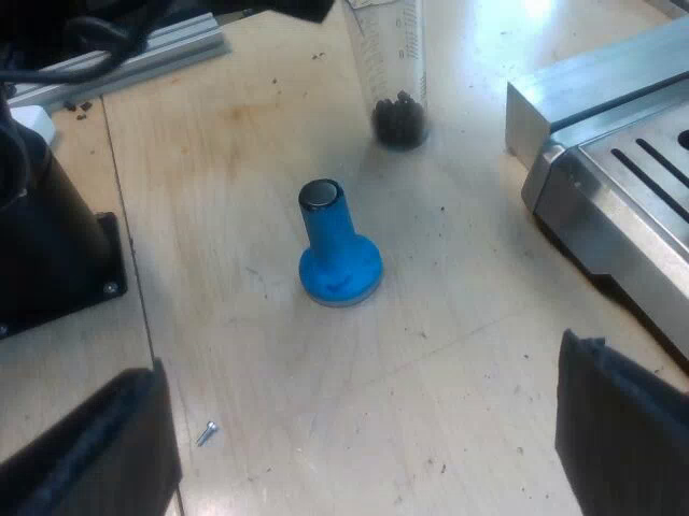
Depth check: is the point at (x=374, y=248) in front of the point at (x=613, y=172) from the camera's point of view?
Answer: no
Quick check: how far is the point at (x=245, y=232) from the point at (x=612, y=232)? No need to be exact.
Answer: 23 cm
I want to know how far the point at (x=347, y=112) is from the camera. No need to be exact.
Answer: 51 cm
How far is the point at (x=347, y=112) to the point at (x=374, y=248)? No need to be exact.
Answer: 16 cm
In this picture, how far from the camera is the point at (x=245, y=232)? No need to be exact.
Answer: 44 cm
